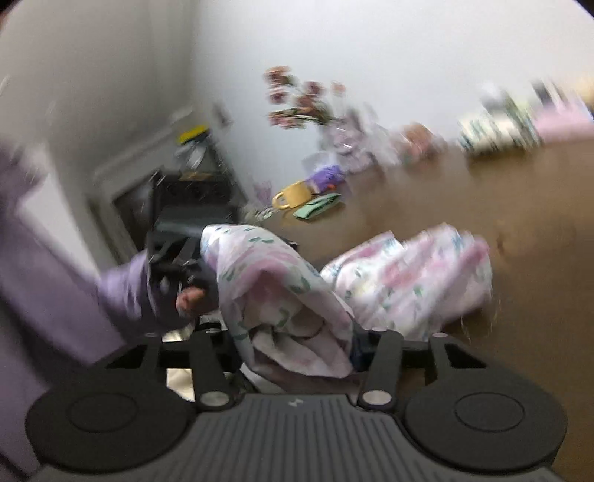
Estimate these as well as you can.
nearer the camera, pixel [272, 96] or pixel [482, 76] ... Pixel [482, 76]
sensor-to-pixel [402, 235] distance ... 34.0 cm
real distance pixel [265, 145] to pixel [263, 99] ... 45.8 cm
